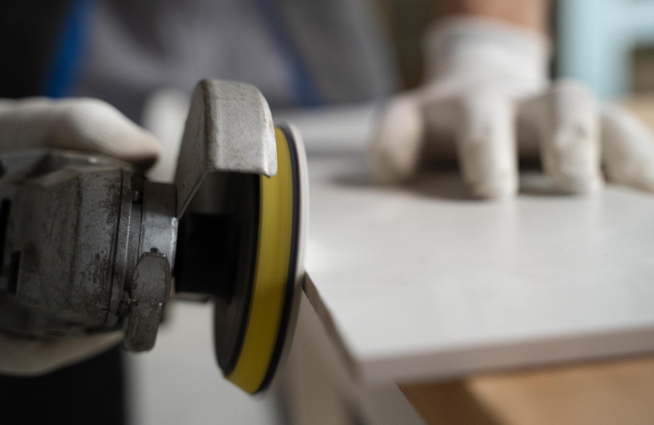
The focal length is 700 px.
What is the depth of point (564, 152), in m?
0.449
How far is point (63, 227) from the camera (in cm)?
31.9
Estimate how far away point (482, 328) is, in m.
0.258
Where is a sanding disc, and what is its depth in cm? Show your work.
Location: (274, 266)
Edge pixels: (254, 391), (295, 130)
Span in pixels = √((295 − 254)² + (391 − 130)²) = 264 px
Actual span ≈ 12.2 cm
Depth = focal length × actual span ÷ span in pixels = 700 × 12.2 ÷ 264 = 32.3 cm
